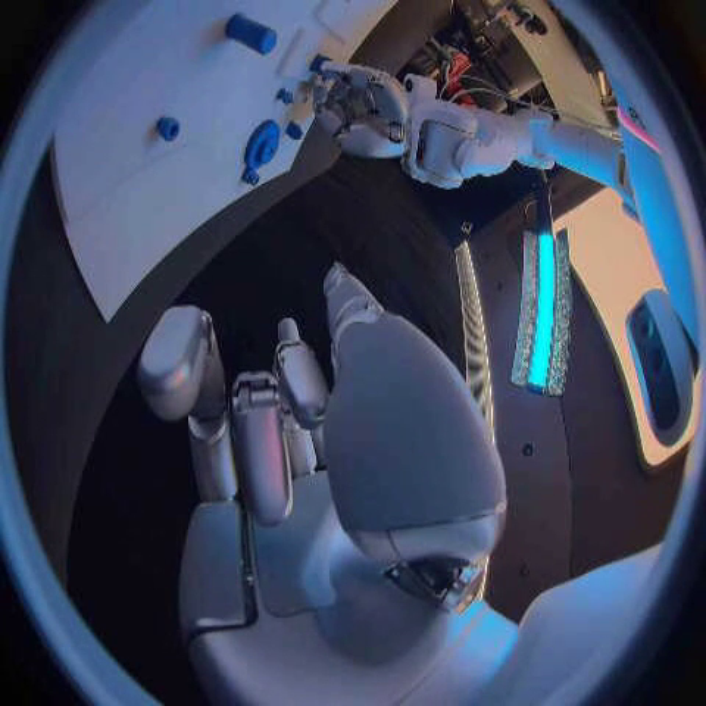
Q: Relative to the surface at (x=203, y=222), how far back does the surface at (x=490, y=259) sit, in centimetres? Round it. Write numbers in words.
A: One hundred sixty-four centimetres.
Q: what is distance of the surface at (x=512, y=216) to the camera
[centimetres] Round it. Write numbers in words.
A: One hundred seventy-two centimetres.
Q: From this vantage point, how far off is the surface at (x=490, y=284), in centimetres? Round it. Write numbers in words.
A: One hundred seventy-four centimetres.
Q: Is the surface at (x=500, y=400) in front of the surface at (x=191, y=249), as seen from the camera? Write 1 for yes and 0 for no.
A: 0
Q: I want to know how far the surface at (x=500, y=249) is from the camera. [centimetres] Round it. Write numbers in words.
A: One hundred seventy-seven centimetres.
